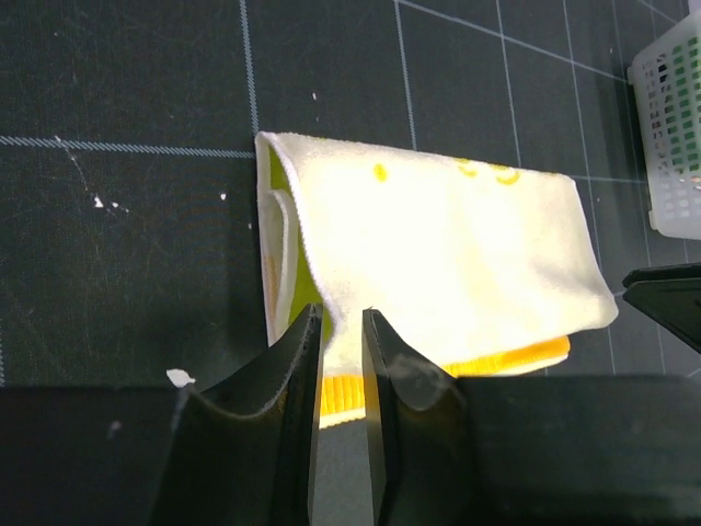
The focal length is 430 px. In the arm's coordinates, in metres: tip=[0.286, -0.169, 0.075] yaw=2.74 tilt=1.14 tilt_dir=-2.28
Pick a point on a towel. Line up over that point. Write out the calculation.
Towel: pixel (471, 252)
Going straight down, the gripper lands at: (270, 323)
Gap right in the image ≈ 0.116 m
Gap up in the image ≈ 0.042 m
Image right, in the arm's axes = (cos(yaw), sin(yaw)) = (cos(2.74), sin(2.74)) = (-0.920, 0.391)
Image up, in the arm's axes = (-sin(yaw), cos(yaw)) = (-0.391, -0.920)
Move = gap right * image right + gap up * image up = 0.116 * (-0.920, 0.391) + 0.042 * (-0.391, -0.920) = (-0.123, 0.007) m
Goal = tip + move = (0.286, -0.169) + (-0.123, 0.007) = (0.163, -0.162) m
Distance to move = sqrt((-0.123)^2 + 0.007^2) = 0.123 m
Lined up already (within 0.02 m)? 0.123 >= 0.02, so no
